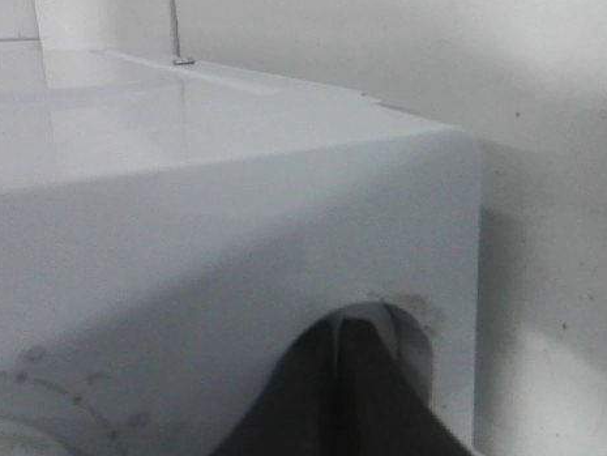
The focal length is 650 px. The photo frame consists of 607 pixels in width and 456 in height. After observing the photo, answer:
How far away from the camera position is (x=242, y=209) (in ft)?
0.318

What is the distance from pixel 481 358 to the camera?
15.1cm

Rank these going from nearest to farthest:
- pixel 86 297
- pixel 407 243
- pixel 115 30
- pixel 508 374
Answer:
pixel 86 297 < pixel 407 243 < pixel 508 374 < pixel 115 30

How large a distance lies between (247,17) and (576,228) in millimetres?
162

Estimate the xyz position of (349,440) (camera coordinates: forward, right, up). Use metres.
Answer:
(0.093, 0.006, -0.030)

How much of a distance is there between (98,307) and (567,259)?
0.273 feet

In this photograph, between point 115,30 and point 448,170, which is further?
point 115,30

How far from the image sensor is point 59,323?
0.089m

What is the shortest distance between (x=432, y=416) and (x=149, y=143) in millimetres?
61

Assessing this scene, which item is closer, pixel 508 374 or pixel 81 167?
pixel 81 167

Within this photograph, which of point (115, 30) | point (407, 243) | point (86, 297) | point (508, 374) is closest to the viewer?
point (86, 297)

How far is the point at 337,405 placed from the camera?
105mm

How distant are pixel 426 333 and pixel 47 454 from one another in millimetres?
65

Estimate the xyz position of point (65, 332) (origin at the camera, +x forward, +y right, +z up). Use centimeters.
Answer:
(8.9, -3.2, -1.4)

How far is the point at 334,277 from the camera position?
0.107m

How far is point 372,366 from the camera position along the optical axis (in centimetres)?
10.0

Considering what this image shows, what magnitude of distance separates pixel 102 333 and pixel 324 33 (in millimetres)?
127

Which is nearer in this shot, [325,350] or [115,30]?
[325,350]

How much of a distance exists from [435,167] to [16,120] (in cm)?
8.3

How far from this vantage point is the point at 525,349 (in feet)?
0.447

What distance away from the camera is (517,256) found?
0.438 feet

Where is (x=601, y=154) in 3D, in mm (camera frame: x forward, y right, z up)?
(110, 51, 13)

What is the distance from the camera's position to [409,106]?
15.9 centimetres
